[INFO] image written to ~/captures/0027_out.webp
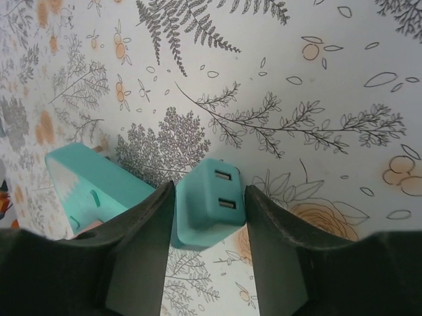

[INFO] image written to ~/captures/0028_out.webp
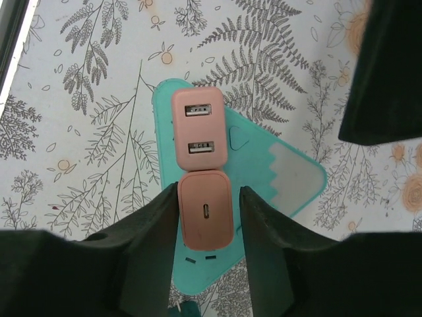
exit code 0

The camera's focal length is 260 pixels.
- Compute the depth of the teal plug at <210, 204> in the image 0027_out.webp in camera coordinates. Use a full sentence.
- The distance from the camera to the teal plug at <210, 204> in the image 0027_out.webp is 13.0 cm.
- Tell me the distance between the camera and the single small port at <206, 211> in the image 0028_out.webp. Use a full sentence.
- From the lens, the single small port at <206, 211> in the image 0028_out.webp is about 13.1 cm away.
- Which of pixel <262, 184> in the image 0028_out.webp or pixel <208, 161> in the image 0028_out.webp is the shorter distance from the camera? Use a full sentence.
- For pixel <262, 184> in the image 0028_out.webp versus pixel <208, 161> in the image 0028_out.webp, closer to the camera is pixel <208, 161> in the image 0028_out.webp.
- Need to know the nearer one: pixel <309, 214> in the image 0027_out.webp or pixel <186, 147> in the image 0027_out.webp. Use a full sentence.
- Comparing pixel <309, 214> in the image 0027_out.webp and pixel <186, 147> in the image 0027_out.webp, the smaller distance from the camera belongs to pixel <309, 214> in the image 0027_out.webp.
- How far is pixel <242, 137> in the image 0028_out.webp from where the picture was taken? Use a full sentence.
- The camera sees pixel <242, 137> in the image 0028_out.webp at a depth of 17.3 cm.
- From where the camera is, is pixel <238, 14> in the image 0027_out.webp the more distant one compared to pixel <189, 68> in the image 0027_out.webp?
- No.
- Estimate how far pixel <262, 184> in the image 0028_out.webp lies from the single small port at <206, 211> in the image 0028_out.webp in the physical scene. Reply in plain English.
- Straight-line distance, the single small port at <206, 211> in the image 0028_out.webp to pixel <262, 184> in the image 0028_out.webp: 6.3 cm.
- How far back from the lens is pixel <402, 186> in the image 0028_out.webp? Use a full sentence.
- From the lens, pixel <402, 186> in the image 0028_out.webp is about 27.3 cm away.
